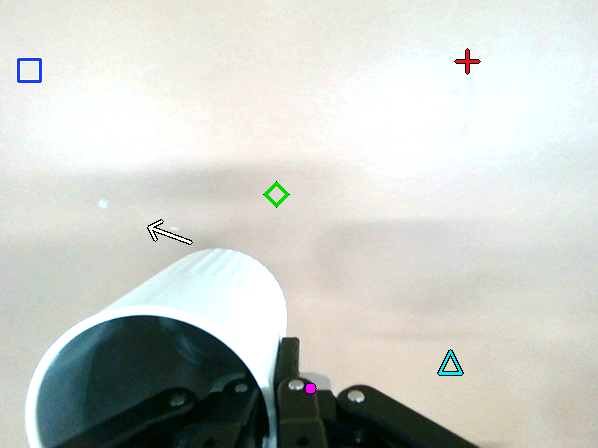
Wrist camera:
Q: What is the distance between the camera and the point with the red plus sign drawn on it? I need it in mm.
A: 282
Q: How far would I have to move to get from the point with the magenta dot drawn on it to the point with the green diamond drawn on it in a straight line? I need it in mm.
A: 217
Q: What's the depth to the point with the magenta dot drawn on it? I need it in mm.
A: 117
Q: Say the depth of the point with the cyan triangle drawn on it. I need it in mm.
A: 341
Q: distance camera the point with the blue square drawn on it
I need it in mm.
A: 307
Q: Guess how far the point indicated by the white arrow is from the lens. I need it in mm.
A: 331
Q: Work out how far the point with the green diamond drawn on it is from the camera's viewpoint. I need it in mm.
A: 317
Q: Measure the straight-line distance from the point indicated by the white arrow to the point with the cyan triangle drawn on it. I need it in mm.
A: 310
